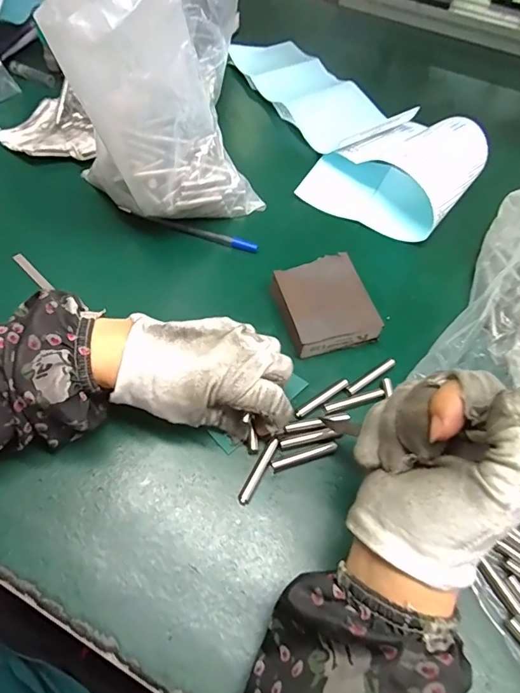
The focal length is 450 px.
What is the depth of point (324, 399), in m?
0.339
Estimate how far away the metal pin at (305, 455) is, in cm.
31.6
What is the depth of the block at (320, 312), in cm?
37.5
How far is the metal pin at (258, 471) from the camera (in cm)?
31.0
